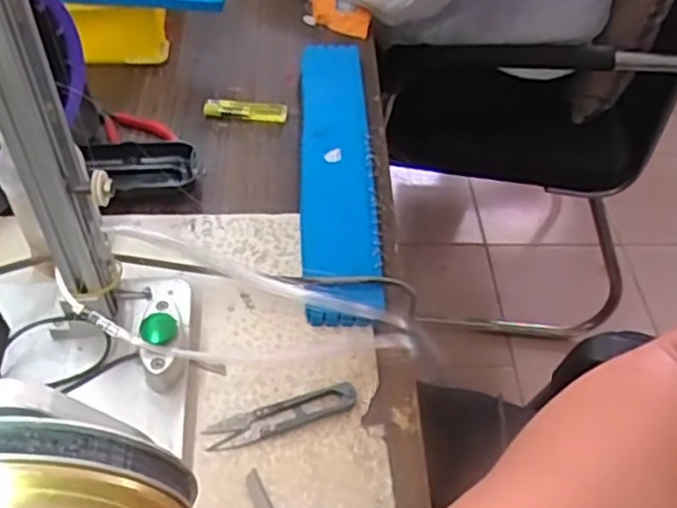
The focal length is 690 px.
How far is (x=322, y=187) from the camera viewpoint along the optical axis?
0.593 metres

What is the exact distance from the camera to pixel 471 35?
2.817 feet

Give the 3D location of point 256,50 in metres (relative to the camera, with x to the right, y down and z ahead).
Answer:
(-0.084, -0.209, 0.709)

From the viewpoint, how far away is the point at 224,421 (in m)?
0.461

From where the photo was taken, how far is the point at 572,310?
144.4cm

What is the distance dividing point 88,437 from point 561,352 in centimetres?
120.3

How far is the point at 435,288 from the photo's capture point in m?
1.337

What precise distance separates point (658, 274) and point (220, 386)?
3.882 feet

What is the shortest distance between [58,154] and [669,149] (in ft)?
5.163

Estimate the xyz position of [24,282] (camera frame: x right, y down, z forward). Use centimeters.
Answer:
(-22.8, 2.1, 50.2)

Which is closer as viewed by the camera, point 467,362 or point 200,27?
point 200,27

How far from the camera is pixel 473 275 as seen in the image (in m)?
1.392

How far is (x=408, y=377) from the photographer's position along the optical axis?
0.496 metres

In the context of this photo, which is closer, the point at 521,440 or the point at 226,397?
the point at 521,440

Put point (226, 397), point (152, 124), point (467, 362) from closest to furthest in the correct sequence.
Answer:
1. point (226, 397)
2. point (152, 124)
3. point (467, 362)

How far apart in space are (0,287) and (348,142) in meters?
0.306

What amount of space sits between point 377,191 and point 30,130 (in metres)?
0.306

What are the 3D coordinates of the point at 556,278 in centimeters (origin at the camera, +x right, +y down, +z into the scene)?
(45.8, 5.1, 144.2)

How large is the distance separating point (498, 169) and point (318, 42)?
41.2cm

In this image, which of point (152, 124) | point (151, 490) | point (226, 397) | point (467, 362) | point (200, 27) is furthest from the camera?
point (467, 362)

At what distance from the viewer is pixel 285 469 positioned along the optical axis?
44.2 cm

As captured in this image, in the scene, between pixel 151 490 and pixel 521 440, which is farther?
pixel 521 440

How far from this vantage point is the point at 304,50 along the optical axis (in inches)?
27.81
